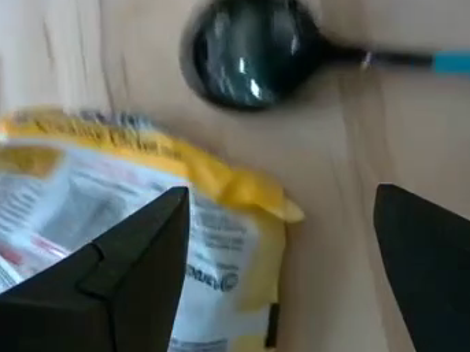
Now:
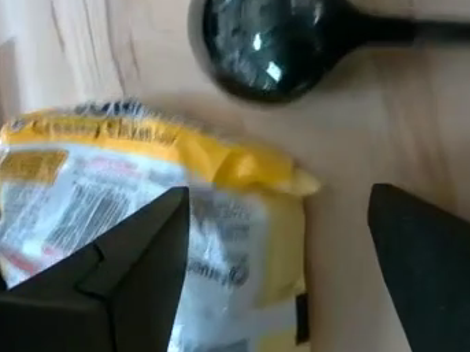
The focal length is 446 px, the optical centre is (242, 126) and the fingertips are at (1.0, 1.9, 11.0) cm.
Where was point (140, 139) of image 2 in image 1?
[143, 149]
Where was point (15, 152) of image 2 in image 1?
[11, 145]
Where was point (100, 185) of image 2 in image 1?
[99, 187]
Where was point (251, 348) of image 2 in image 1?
[229, 346]
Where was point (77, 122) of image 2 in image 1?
[77, 125]
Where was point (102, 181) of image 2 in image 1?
[100, 183]
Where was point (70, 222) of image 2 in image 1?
[66, 218]
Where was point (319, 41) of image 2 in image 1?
[295, 68]
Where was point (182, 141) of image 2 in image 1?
[188, 158]
